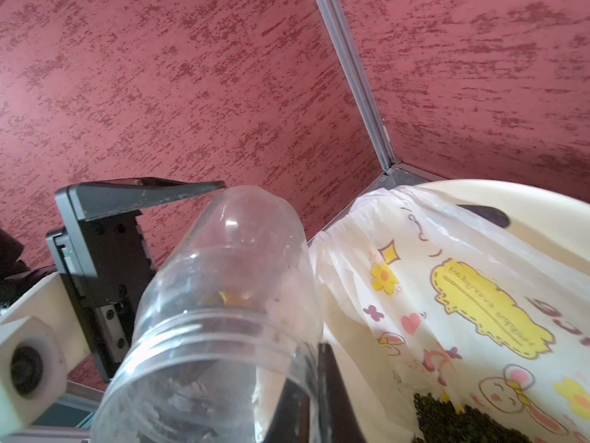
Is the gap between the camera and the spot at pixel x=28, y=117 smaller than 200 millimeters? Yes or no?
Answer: No
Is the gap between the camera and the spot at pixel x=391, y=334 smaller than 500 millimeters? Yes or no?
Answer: Yes
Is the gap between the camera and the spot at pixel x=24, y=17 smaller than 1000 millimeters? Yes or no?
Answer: Yes
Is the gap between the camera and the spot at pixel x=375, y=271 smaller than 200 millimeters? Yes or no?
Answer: No
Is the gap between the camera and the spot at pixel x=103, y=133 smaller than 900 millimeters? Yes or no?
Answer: Yes
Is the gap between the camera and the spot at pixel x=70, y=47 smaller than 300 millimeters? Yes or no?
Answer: No
